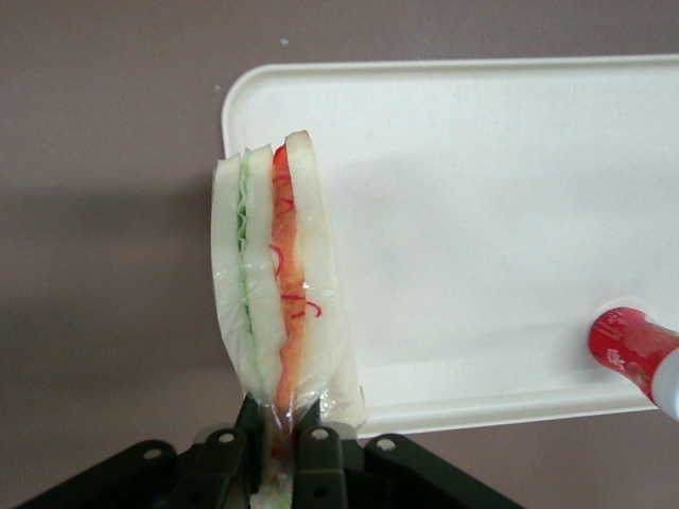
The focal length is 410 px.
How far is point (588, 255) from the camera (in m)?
0.313
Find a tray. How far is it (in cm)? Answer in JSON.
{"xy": [501, 193], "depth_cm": 29.5}
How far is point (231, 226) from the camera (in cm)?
15.2
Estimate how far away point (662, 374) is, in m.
0.273
